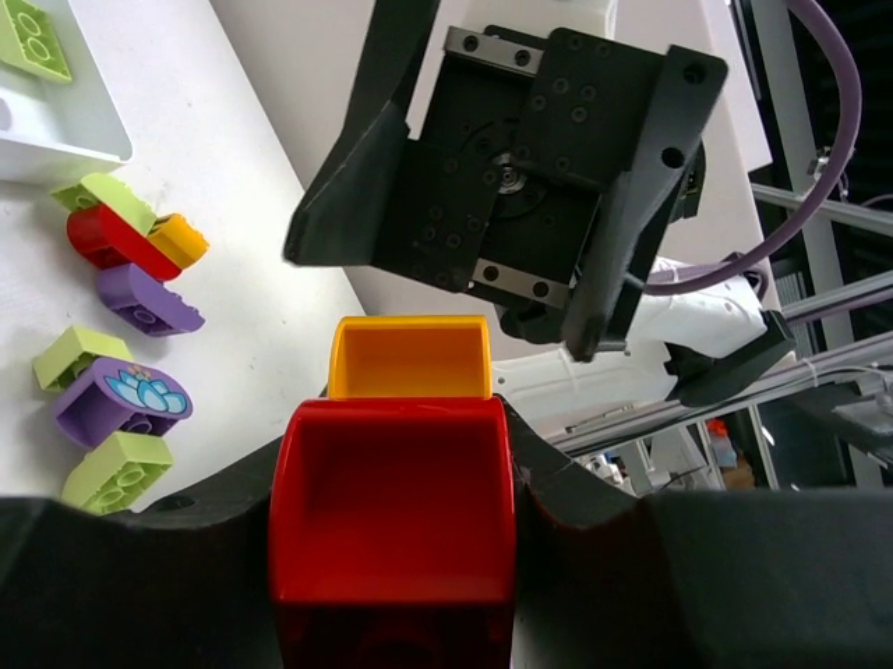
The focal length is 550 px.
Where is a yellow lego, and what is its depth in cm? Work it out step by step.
Pixel: (409, 358)
Opposite edges: (331, 356), (490, 356)
Apparent size = 490 − 331 = 159 px
Physical size ≈ 3.4 cm
Distance = focal length × physical size ÷ apparent size = 550 × 3.4 ÷ 159 = 11.8 cm
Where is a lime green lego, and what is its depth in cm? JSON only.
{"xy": [31, 35], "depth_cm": 33.4}
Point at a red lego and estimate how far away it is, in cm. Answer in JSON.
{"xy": [391, 508], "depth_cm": 8.5}
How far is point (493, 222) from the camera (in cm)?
20.8
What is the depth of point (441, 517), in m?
0.084
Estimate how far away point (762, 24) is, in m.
2.847
